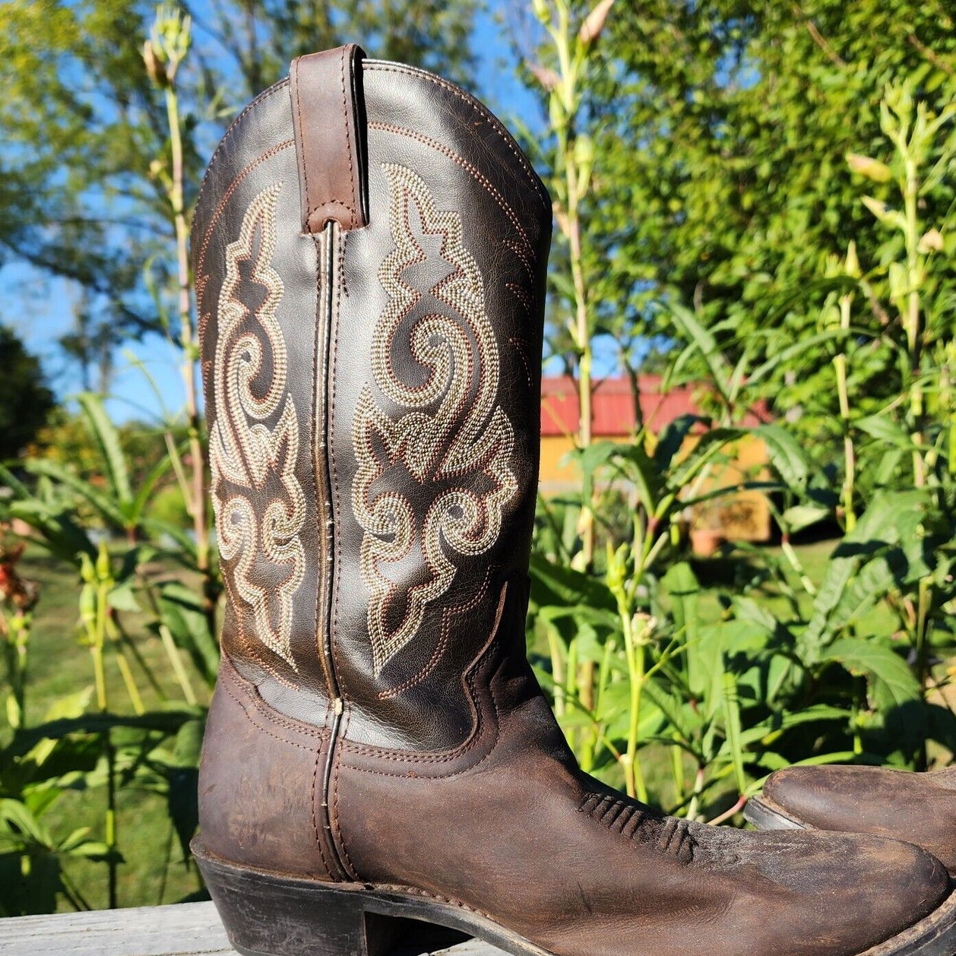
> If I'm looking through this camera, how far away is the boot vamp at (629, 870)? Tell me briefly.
Roughly 50.3 centimeters.
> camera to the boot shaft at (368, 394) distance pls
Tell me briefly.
51.1 centimeters, roughly.
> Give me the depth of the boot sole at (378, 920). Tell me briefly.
54.1 centimeters, roughly.
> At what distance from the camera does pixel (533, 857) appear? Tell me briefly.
50.8 centimeters, roughly.
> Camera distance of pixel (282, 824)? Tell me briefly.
Estimated at 52.4 centimeters.
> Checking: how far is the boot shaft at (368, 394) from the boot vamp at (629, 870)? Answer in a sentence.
They're about 20.5 centimeters apart.
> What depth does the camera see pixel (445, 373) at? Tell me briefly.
Roughly 51.4 centimeters from the viewpoint.
